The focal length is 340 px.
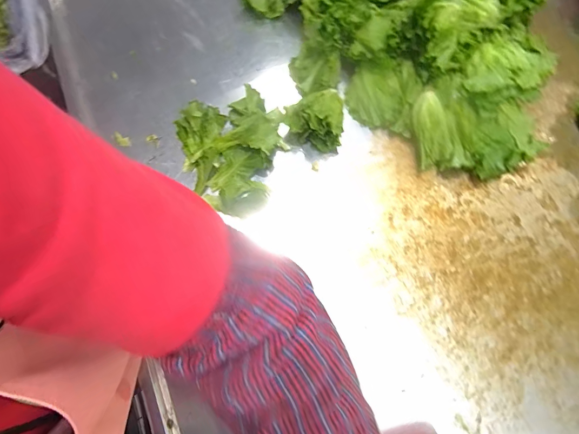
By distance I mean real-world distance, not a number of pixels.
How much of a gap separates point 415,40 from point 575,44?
0.353m

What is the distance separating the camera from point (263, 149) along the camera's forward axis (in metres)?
0.500

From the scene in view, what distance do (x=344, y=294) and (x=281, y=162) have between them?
0.262 meters

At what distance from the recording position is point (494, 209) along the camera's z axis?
1.804 feet

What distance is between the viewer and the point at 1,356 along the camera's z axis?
0.532 ft

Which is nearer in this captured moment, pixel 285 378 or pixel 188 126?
pixel 285 378

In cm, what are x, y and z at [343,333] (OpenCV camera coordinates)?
(8.2, 17.7, 51.6)

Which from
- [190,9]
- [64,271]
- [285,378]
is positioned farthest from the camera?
[190,9]

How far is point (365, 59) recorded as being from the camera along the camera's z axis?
1.788 feet

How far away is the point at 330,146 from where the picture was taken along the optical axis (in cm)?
54.7

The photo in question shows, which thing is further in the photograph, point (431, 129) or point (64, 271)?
point (431, 129)

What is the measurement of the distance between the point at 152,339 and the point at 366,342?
413mm

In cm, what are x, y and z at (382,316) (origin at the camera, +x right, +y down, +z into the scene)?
(14.1, 15.1, 51.5)

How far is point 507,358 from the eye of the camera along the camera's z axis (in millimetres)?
501

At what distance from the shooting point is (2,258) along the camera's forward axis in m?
0.104

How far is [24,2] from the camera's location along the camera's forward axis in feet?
1.890

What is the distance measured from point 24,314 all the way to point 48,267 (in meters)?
0.023

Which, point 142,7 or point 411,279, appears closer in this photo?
point 411,279

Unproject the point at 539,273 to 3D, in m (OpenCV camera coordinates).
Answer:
(0.387, 0.088, 0.529)

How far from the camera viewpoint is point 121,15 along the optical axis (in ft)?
2.028

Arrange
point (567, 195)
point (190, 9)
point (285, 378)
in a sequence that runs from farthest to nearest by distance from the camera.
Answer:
point (190, 9) → point (567, 195) → point (285, 378)

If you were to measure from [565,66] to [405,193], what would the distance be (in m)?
0.385

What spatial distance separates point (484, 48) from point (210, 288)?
56.3cm
